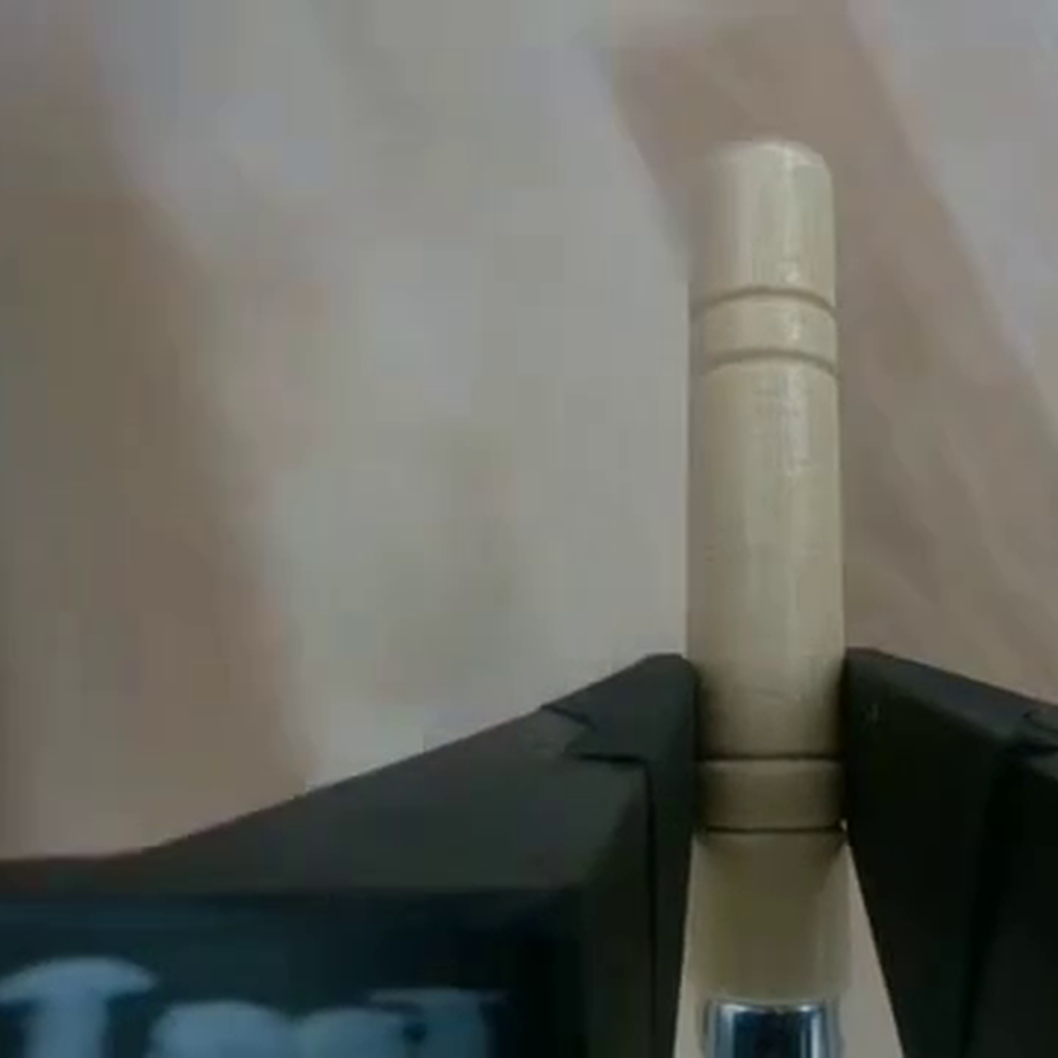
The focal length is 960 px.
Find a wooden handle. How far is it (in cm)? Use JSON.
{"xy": [765, 398], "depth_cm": 10.2}
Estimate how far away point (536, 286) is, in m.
0.168
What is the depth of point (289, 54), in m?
0.178
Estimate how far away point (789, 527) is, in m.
0.100
